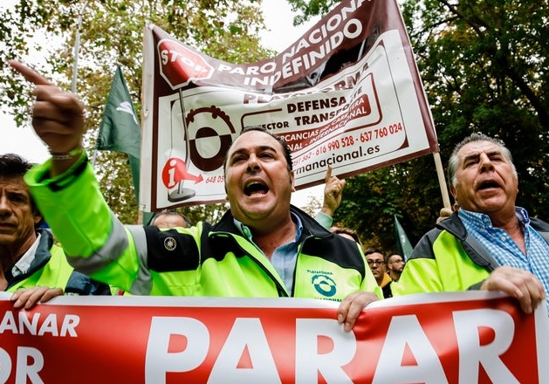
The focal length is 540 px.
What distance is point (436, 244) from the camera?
2.22m

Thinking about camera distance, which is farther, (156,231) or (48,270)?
(48,270)

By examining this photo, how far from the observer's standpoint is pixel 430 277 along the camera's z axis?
7.01 ft

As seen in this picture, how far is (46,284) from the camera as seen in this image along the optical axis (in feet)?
7.66

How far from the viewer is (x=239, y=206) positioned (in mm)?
2210

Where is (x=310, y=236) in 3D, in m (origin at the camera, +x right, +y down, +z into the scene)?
(0.14, 0.18, 2.09)

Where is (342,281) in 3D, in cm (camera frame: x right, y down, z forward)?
(26, 34, 204)

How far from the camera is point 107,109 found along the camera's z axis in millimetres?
5703

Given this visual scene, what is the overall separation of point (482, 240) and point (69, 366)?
1691 mm

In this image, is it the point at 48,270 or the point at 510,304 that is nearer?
the point at 510,304

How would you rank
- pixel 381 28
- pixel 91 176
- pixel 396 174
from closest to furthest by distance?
pixel 91 176, pixel 381 28, pixel 396 174

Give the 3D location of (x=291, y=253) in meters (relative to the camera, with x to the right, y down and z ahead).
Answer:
(0.07, 0.25, 2.16)

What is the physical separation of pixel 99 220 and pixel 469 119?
473 inches

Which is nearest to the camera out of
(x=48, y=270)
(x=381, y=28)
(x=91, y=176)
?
(x=91, y=176)

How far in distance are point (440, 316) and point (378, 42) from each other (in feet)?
9.23

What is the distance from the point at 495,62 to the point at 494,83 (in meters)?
1.96

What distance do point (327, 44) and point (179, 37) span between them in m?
4.95

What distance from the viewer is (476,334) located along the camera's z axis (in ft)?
5.92

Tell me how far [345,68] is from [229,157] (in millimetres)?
2174

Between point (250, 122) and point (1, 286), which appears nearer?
point (1, 286)

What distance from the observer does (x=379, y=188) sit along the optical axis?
16.3 meters

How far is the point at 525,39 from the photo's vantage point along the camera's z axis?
37.4 feet

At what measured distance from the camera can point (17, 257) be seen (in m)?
2.53
